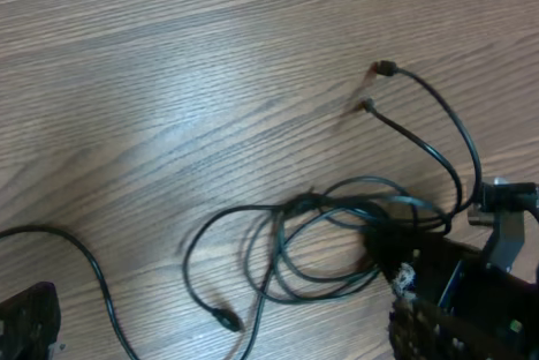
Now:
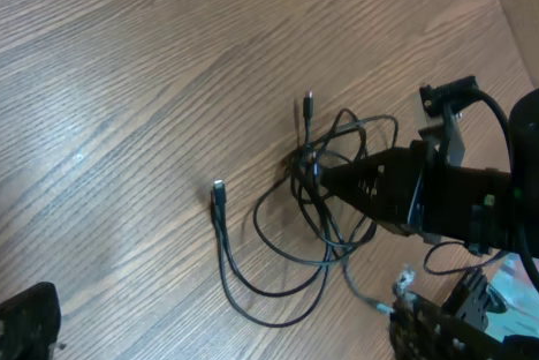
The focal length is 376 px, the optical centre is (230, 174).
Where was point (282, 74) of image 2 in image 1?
[464, 103]
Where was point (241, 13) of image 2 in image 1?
[441, 27]
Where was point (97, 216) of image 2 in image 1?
[236, 186]
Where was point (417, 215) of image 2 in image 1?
moved
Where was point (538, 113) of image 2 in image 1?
moved
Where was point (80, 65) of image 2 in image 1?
[267, 40]
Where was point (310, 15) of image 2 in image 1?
[519, 47]
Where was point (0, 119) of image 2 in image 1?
[185, 71]
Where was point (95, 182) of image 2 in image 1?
[244, 154]
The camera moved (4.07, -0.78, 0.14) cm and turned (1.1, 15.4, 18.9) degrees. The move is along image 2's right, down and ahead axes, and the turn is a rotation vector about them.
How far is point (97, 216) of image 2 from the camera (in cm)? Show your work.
Match in image 1: (236, 186)
Lens distortion: small
Without the rotation = (236, 186) rotated by (-1.1, -15.4, -18.9) degrees = (140, 208)
Parallax in x = 140 - 97 = 43 px
Pixels from centre = 140 - 230 = -90 px
Depth = (focal length · move right - pixels from centre · move ahead) / parallax = (376 · 4.07 - (-90) · 0.14) / 43 = (1530.32 - (-12.6)) / 43 = 1542.92 / 43 = 35.9 cm
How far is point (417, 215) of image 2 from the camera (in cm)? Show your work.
Match in image 1: it moved, so can't triangulate
Depth by eye ≈ 28.5 cm
